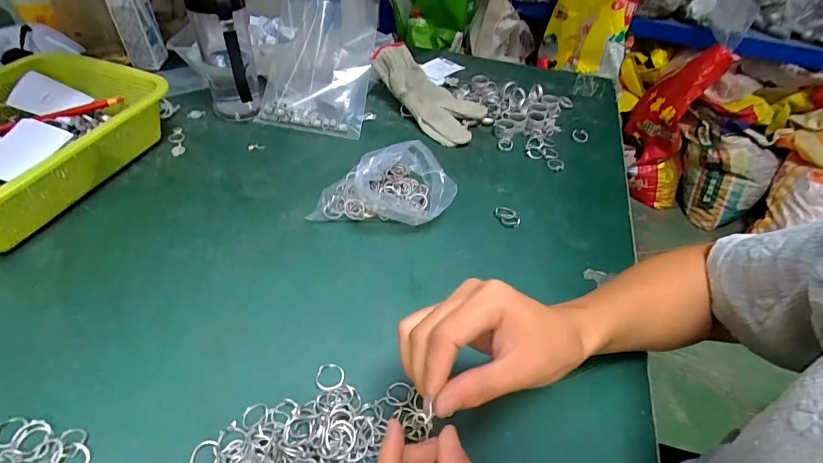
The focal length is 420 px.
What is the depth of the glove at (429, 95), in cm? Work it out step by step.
Opposite edges: (373, 57), (471, 135)
Physical size ≈ 18.1 cm
Size in the image = √((471 - 373)² + (135 - 57)²) = 125 px
Depth = focal length · physical size / size in the image = 420 · 18.1 / 125 = 60.8 cm
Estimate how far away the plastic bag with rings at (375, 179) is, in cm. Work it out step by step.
Opposite edges: (323, 190), (455, 197)
Physical size ≈ 14.1 cm
Size in the image = √((455 - 323)² + (197 - 190)²) = 132 px
Depth = focal length · physical size / size in the image = 420 · 14.1 / 132 = 44.9 cm
